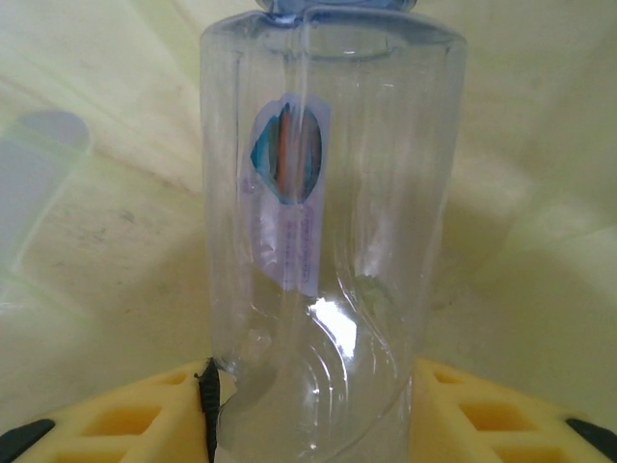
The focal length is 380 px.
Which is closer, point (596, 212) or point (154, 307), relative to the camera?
point (596, 212)

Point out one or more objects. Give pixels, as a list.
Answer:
- clear bottle [328, 242]

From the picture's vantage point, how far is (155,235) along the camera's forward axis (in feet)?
0.62

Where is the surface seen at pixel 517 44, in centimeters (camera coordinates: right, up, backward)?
(6.3, 5.8, -11.4)

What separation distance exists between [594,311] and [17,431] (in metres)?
0.21

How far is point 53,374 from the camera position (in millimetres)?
160

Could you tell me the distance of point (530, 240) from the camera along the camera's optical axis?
19.6 cm

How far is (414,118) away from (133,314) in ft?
0.55

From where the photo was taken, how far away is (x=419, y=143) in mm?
148

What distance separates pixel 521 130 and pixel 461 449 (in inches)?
4.94

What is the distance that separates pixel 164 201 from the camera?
18.1cm

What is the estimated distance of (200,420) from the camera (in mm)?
78

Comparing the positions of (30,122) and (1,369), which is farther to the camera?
(1,369)

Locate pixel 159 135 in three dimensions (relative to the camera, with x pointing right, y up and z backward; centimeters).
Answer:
(-6.0, 4.0, -15.2)

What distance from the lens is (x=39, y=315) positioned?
0.498 feet

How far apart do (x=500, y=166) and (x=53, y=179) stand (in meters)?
0.18

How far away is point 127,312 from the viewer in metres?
0.20

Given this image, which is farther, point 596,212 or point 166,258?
point 166,258
